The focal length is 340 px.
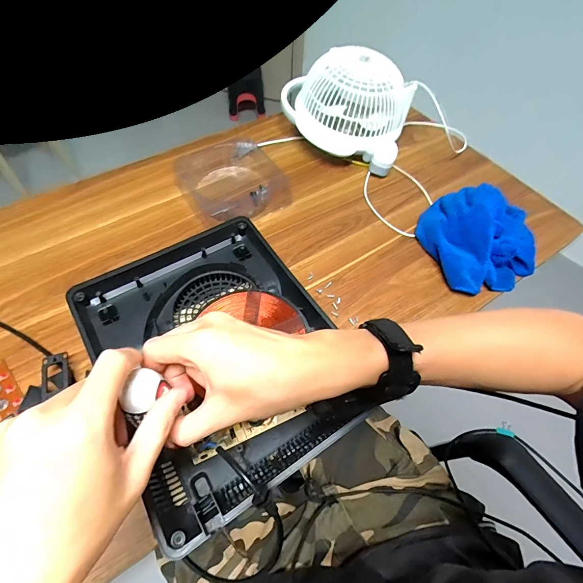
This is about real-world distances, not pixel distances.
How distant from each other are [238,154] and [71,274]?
1.278ft

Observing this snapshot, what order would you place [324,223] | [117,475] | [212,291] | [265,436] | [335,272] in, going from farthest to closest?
[324,223] > [335,272] > [212,291] > [265,436] > [117,475]

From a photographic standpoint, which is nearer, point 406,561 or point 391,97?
point 406,561

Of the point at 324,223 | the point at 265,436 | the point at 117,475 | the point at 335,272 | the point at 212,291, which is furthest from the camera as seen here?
the point at 324,223

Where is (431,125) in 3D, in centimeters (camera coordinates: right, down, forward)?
(33.3, -39.5, 81.4)

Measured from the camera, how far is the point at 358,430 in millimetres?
586

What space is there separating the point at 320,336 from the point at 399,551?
0.372 meters

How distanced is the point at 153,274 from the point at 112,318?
0.083 metres

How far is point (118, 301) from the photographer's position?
476 mm

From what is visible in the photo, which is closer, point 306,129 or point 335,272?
point 335,272

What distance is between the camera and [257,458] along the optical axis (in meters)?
0.383

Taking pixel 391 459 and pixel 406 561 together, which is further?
pixel 391 459

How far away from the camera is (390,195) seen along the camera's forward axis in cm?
69.4

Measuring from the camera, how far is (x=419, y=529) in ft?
1.619

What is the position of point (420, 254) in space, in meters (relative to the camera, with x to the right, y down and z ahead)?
(0.220, -0.064, 0.583)

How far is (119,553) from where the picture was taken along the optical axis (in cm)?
36.2

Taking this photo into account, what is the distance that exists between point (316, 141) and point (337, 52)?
0.166 m

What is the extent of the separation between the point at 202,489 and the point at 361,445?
29.5cm

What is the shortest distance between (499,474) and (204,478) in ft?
1.445

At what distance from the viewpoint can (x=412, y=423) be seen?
69.6 cm

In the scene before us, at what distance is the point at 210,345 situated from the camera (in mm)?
234

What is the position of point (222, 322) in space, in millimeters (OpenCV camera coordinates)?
(-49, 22, 246)

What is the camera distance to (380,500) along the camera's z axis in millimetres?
506
